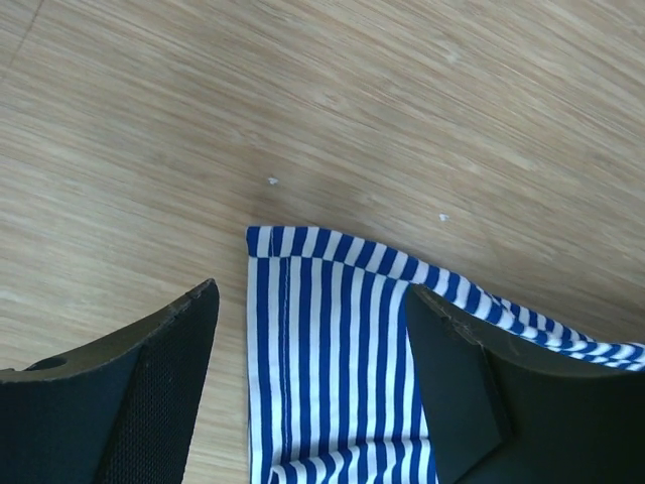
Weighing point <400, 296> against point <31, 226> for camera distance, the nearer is point <31, 226>.
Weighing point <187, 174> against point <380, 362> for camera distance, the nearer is point <187, 174>.
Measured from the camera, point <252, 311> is 17.5 cm away.
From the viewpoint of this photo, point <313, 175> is 17.2 cm away.
